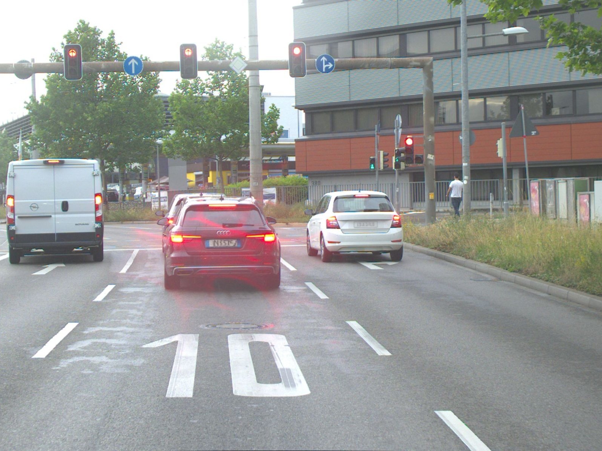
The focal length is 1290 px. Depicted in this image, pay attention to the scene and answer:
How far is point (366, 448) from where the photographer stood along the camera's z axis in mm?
7803

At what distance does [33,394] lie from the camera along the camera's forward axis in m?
9.54

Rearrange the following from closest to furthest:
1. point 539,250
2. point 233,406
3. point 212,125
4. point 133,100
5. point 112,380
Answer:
point 233,406 < point 112,380 < point 539,250 < point 212,125 < point 133,100

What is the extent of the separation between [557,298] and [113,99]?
53.2 meters

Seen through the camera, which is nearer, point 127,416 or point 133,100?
point 127,416

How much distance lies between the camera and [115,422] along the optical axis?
8601 mm

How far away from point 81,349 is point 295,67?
89.6 ft

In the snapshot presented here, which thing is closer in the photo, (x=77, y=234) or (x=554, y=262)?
(x=554, y=262)

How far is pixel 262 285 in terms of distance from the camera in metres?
19.9

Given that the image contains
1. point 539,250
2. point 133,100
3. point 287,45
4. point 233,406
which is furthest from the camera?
point 133,100

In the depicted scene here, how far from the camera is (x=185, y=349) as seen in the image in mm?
12143

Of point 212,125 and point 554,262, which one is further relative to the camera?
point 212,125

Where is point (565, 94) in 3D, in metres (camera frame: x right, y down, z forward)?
(15.16, -7.49, 74.25)

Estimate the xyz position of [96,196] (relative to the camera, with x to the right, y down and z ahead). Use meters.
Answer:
(-4.33, -0.61, 27.26)

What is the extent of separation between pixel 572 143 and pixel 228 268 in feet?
163

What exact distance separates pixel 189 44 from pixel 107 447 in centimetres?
3138

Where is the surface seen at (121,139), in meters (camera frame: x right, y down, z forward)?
(-10.00, -4.72, 71.49)

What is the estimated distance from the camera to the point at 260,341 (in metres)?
12.9

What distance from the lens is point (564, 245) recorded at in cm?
2155

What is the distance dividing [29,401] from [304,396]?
79.3 inches

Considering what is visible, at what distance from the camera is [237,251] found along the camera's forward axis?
18947mm

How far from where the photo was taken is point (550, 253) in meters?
21.3

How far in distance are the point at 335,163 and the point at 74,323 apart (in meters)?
62.8
